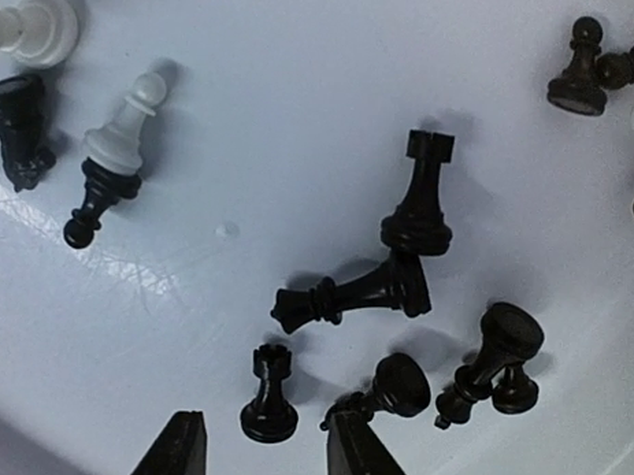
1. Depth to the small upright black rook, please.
~12.6 cm.
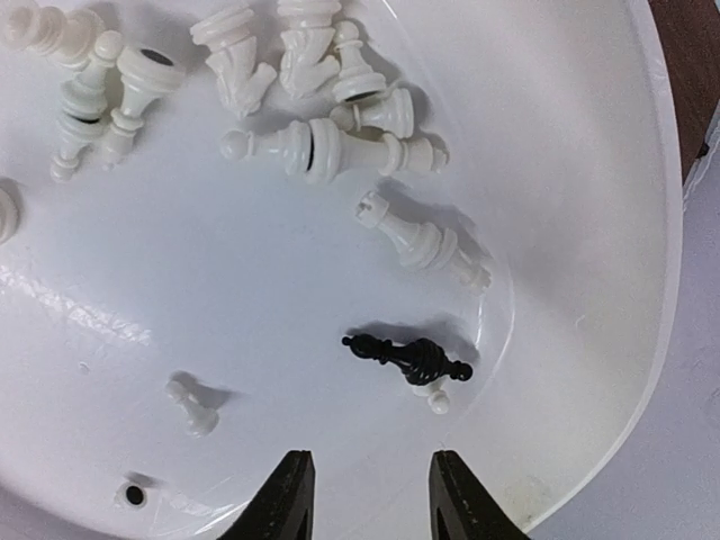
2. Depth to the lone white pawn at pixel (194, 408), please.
~14.2 cm.
